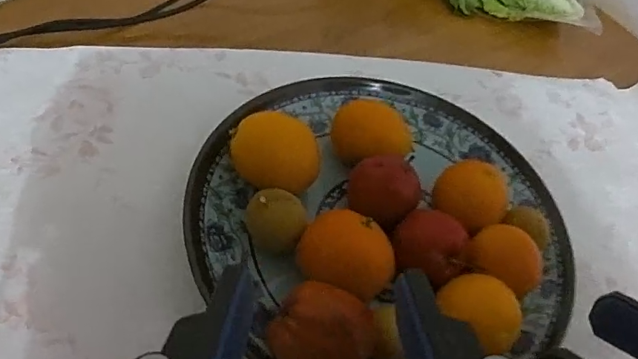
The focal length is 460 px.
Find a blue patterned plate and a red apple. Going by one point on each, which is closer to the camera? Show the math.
Blue patterned plate: pixel (448, 136), depth ≈ 24.0 cm
Red apple: pixel (432, 239), depth ≈ 16.5 cm
Compare the depths: 16.5 < 24.0
Closer to the camera: red apple
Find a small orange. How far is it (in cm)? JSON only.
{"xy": [472, 189], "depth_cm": 18.6}
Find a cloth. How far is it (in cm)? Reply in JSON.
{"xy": [19, 236], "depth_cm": 15.9}
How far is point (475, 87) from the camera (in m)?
0.296
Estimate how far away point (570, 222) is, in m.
0.229
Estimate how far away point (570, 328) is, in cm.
18.2
